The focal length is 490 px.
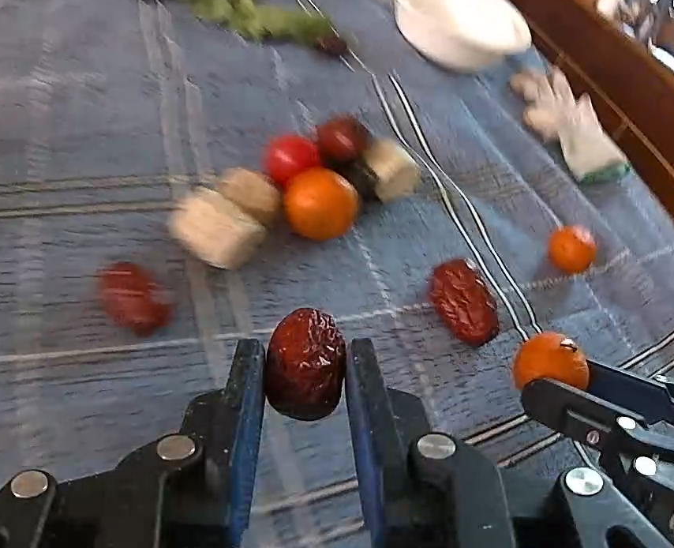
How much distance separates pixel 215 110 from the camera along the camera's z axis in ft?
0.84

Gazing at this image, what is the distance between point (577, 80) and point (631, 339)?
66.6 centimetres

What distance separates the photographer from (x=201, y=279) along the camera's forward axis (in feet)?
0.65

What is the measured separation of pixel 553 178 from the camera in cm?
34.6

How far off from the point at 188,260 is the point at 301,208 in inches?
2.19

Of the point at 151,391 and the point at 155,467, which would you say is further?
the point at 151,391

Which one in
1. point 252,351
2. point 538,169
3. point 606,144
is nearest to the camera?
point 252,351

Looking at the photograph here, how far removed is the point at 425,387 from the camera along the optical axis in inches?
8.00

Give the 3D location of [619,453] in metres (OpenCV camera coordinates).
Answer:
(0.094, 0.062, 0.134)

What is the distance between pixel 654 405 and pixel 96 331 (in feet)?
0.76

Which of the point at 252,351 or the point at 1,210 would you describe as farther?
the point at 1,210

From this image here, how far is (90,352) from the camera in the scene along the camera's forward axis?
0.529 ft

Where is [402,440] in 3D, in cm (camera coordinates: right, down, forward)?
(1.3, 3.2, 8.8)

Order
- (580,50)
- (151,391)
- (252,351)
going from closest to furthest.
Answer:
(252,351), (151,391), (580,50)

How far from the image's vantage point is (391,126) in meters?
0.32

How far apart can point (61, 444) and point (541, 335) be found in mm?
190

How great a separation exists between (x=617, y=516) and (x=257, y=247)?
18.5cm

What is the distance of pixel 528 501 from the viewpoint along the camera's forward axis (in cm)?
7.1

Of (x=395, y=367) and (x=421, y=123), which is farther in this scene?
(x=421, y=123)

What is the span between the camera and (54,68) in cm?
24.3

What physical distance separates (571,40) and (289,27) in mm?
670

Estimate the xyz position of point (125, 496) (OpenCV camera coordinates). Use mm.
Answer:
(-32, 36, 65)

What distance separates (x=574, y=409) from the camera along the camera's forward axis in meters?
0.16
